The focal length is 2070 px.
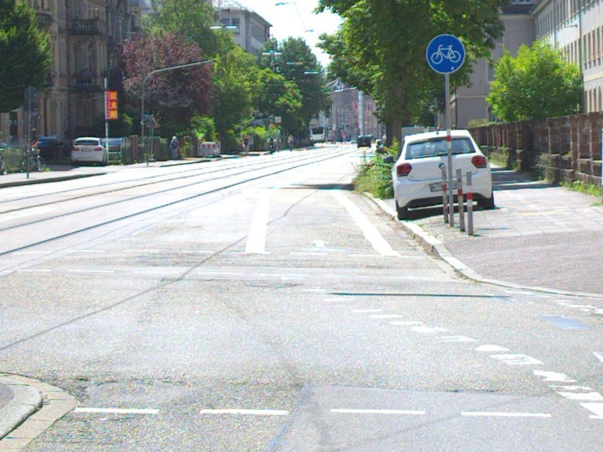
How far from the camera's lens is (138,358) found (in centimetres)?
1375

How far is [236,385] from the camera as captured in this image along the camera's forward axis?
1234 cm

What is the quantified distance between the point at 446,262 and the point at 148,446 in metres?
15.3

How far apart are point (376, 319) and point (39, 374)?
4649 millimetres

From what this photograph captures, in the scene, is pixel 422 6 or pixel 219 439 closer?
pixel 219 439

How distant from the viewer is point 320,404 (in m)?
11.7

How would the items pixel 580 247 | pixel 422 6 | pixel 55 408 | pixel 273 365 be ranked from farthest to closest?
pixel 422 6 → pixel 580 247 → pixel 273 365 → pixel 55 408

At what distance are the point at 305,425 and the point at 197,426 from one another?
0.57m

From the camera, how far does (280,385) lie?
12.4 metres

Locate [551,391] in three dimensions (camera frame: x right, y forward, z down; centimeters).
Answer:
(148, 1226, 98)

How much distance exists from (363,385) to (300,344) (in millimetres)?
2280

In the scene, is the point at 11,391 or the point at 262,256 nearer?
the point at 11,391

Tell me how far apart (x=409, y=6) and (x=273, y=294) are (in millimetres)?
33639

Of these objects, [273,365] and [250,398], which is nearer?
[250,398]

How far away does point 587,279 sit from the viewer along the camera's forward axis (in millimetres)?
21347

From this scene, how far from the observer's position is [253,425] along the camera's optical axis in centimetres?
1084

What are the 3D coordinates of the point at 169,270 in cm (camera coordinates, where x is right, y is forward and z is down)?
(-145, 2286, 48)

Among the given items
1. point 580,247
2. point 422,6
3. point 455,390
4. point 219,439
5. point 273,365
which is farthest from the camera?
point 422,6

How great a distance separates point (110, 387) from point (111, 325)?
12.8 ft

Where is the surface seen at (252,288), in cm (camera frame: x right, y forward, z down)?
(-49, 2042, 61)

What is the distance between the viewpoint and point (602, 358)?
1380cm

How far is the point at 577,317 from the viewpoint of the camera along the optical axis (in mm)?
16974

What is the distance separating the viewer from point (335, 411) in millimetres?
11344
